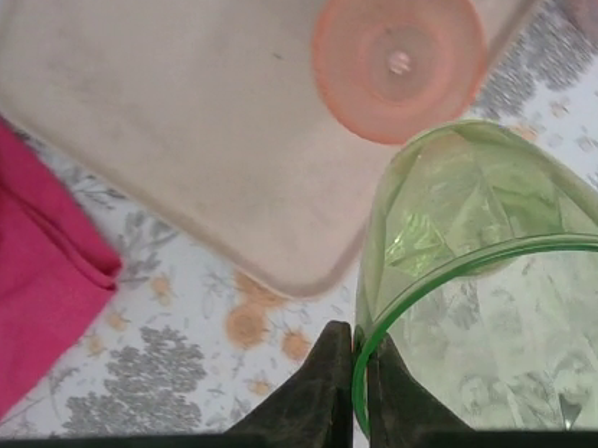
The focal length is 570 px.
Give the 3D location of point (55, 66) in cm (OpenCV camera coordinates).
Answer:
(-15.5, -10.0, 38.6)

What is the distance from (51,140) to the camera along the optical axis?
1.306ft

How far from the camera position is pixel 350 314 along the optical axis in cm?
39.4

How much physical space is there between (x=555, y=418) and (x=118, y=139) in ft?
1.068

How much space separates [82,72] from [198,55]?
0.255 ft

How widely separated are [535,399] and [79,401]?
393 millimetres

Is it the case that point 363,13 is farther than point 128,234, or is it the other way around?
point 128,234

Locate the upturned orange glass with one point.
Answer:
(398, 51)

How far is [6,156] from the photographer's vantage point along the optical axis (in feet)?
1.302

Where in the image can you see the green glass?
[519,296]

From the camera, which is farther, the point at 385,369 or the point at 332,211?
the point at 332,211

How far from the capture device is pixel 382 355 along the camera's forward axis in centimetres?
11.5

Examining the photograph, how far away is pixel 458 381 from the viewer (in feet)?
0.520

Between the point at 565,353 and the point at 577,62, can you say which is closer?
the point at 565,353

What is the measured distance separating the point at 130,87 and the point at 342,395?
0.329 meters

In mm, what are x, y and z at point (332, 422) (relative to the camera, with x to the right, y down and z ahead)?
(5, 29, 81)

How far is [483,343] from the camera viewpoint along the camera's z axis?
161 millimetres

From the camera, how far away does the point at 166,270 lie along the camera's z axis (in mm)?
411

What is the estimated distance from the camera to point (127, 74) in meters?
0.379
